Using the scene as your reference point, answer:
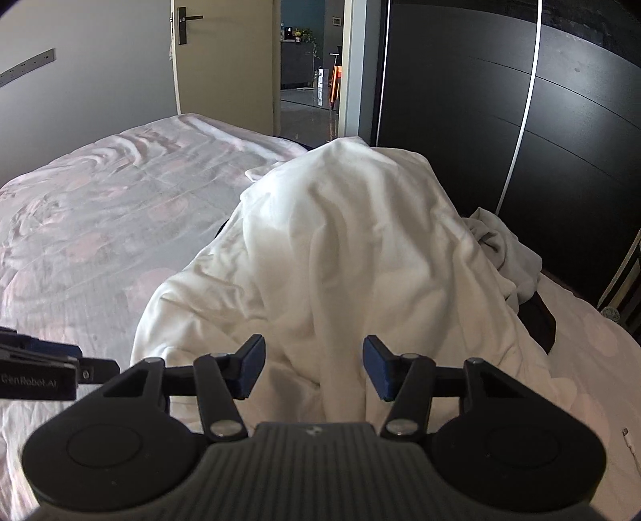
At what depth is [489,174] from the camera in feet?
3.78

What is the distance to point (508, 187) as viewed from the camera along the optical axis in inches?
43.31

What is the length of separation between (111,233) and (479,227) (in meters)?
0.53

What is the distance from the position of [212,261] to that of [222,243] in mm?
21

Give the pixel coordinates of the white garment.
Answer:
[341,249]

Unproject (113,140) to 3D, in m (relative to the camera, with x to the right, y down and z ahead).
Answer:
(-0.720, -0.461, 0.812)

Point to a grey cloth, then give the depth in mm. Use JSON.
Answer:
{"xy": [505, 249], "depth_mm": 314}

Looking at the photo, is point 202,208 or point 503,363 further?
point 202,208

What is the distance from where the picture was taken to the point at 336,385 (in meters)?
0.17

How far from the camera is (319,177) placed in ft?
0.73

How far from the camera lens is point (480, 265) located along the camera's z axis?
9.61 inches

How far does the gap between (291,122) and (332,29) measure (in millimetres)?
2462

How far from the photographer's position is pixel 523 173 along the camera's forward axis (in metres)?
1.01

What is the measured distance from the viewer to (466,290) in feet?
0.75

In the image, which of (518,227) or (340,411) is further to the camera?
(518,227)

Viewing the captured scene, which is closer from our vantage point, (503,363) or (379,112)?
(503,363)

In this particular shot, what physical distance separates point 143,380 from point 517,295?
331mm

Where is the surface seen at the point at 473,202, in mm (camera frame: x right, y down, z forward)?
(758, -330, 1281)

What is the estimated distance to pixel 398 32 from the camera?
3.686 ft
